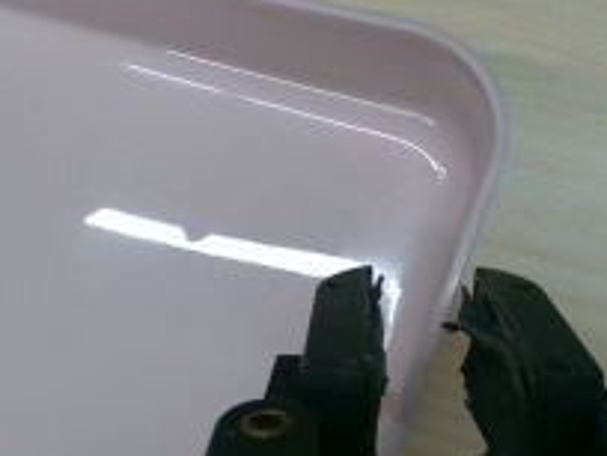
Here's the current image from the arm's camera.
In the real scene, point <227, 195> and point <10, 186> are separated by 75 mm, point to point.
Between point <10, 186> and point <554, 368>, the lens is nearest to point <554, 368>.
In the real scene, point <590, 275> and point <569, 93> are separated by 65 mm, point to point.
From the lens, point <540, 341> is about 80 mm away.
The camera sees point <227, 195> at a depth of 211 mm.
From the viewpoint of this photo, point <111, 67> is 223 mm away.
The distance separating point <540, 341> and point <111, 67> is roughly 182 mm.
